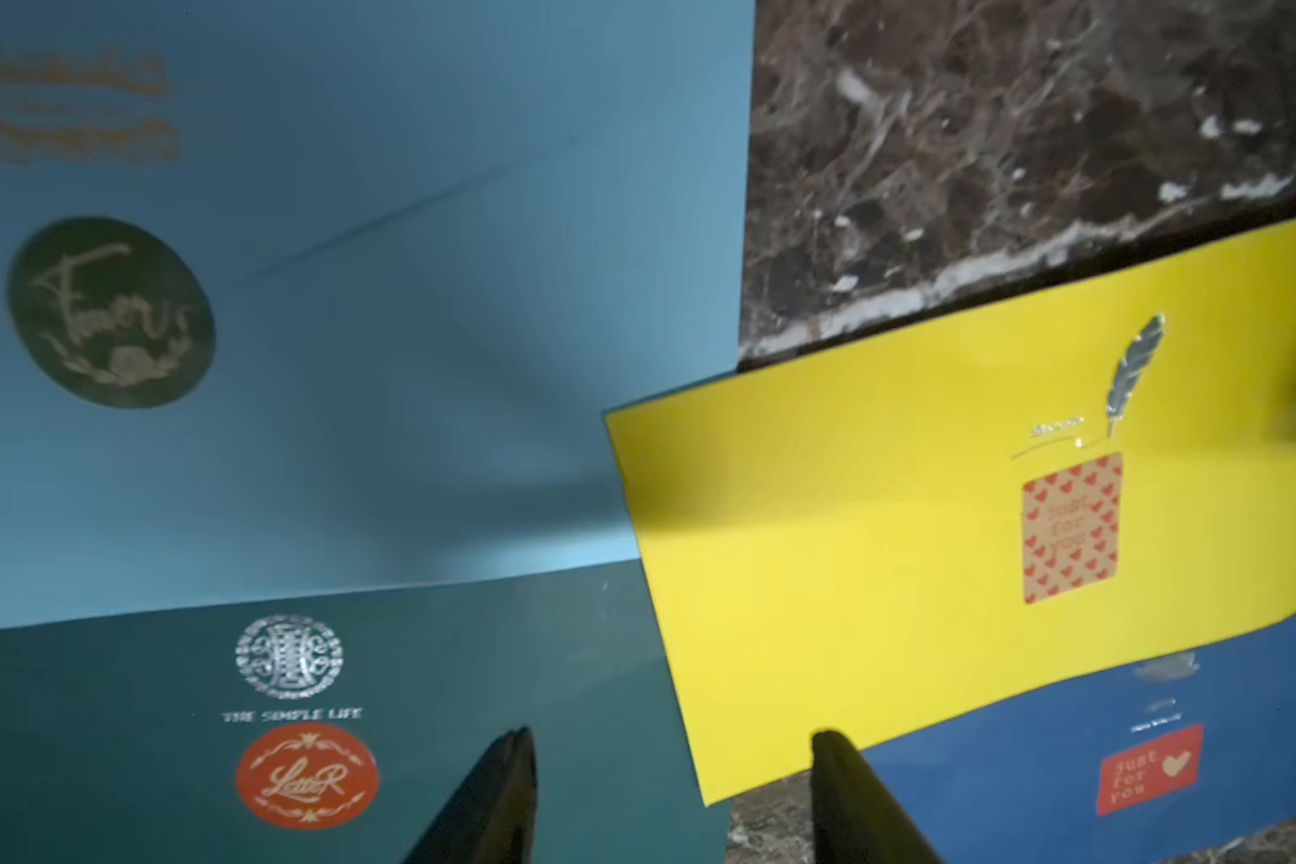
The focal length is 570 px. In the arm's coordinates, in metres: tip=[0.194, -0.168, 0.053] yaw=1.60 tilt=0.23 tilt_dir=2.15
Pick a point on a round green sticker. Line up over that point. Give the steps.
Round green sticker: pixel (104, 294)
Spot straight below the gripper: (626, 602)
Offset right in the image ~ -0.087 m
Offset up in the image ~ 0.068 m
Image right, in the arm's axes = (cos(yaw), sin(yaw)) = (cos(1.60), sin(1.60)) = (-0.029, 1.000)
Image up, in the arm's axes = (-sin(yaw), cos(yaw)) = (-1.000, -0.029)
Move = offset right * image right + offset up * image up = -0.087 * (-0.029, 1.000) + 0.068 * (-1.000, -0.029) = (-0.065, -0.089) m
Target = tip + move = (0.194, -0.168) + (-0.065, -0.089) = (0.129, -0.257) m
Distance to move = sqrt((-0.065)**2 + (-0.089)**2) = 0.110 m
Lined up already (within 0.02 m)? 0.110 >= 0.02, so no
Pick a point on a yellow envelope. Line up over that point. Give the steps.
Yellow envelope: pixel (1215, 382)
Spot straight below the gripper: (626, 602)
Offset right in the image ~ 0.147 m
Offset up in the image ~ 0.044 m
Image right, in the arm's axes = (cos(yaw), sin(yaw)) = (cos(1.60), sin(1.60)) = (-0.029, 1.000)
Image up, in the arm's axes = (-sin(yaw), cos(yaw)) = (-1.000, -0.029)
Move = offset right * image right + offset up * image up = 0.147 * (-0.029, 1.000) + 0.044 * (-1.000, -0.029) = (-0.048, 0.146) m
Target = tip + move = (0.194, -0.168) + (-0.048, 0.146) = (0.146, -0.022) m
Distance to move = sqrt((-0.048)**2 + 0.146**2) = 0.154 m
Lined up already (within 0.02 m)? 0.154 >= 0.02, so no
